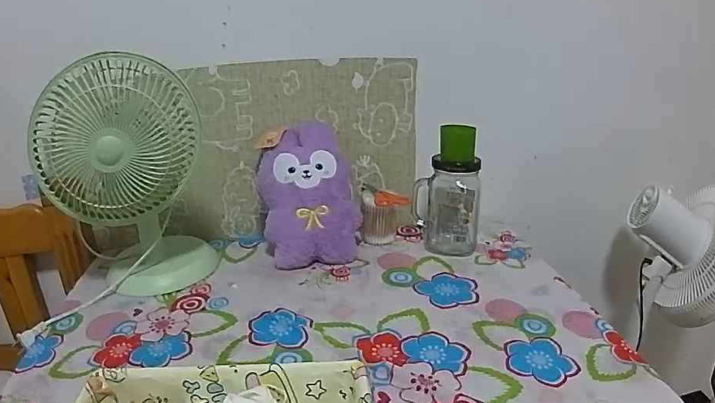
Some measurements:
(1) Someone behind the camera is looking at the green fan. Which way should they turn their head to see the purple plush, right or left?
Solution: right
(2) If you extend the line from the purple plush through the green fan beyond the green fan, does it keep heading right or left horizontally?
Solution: left
